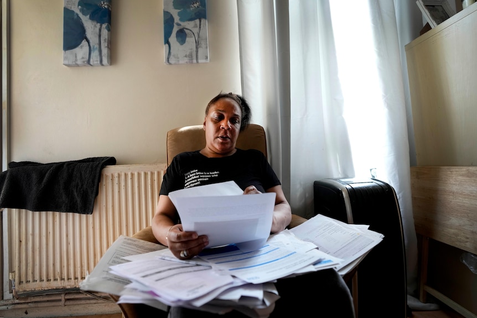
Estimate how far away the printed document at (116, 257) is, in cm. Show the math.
Opposite edges: (79, 287), (164, 246)
True span: about 21.6 cm
Span in the image = sqrt((164 - 79)^2 + (287 - 246)^2) = 94 px
Focal length: about 250 px
Depth = focal length * true span / span in the image = 250 * 21.6 / 94 = 57.4 cm
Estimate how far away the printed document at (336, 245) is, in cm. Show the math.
Opposite edges: (290, 230), (383, 237)
True span: about 27.7 cm
Span in the image = sqrt((383 - 290)^2 + (237 - 230)^2) = 93 px
Depth = focal length * true span / span in the image = 250 * 27.7 / 93 = 74.5 cm
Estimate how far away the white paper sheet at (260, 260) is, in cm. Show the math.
Opposite edges: (200, 257), (319, 259)
True span: about 26.2 cm
Span in the image = sqrt((319 - 200)^2 + (259 - 257)^2) = 119 px
Depth = focal length * true span / span in the image = 250 * 26.2 / 119 = 55.0 cm
